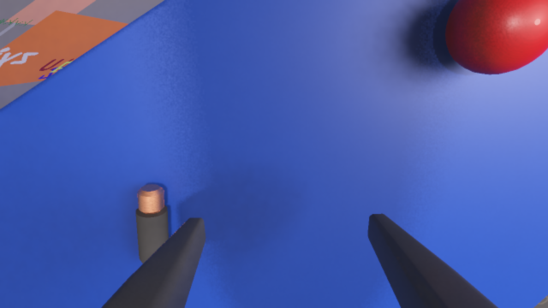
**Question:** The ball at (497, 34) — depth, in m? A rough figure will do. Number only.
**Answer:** 0.12

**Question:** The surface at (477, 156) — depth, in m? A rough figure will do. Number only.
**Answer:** 0.17

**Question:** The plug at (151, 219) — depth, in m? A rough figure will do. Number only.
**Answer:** 0.17

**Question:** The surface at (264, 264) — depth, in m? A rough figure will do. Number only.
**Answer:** 0.20

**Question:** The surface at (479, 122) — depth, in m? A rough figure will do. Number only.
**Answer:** 0.17

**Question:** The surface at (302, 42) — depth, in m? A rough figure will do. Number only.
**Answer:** 0.16

